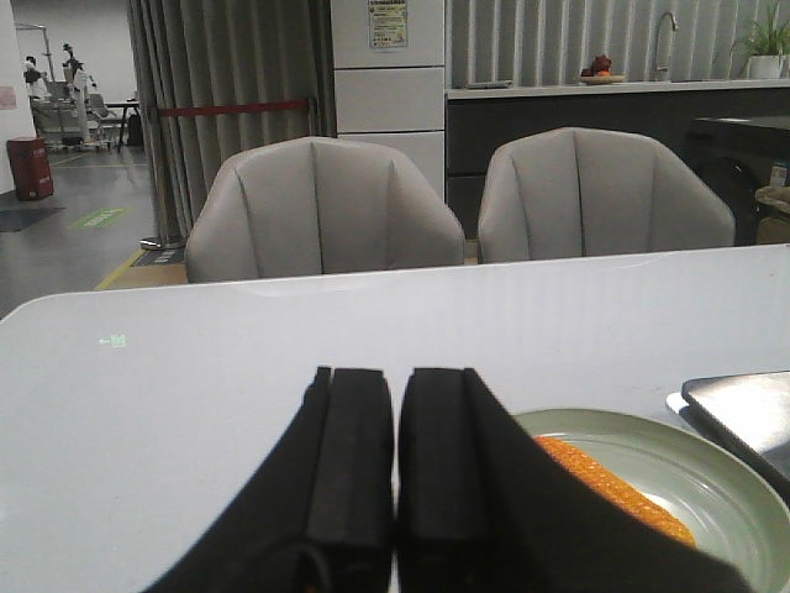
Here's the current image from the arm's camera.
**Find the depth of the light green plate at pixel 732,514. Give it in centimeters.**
36.7

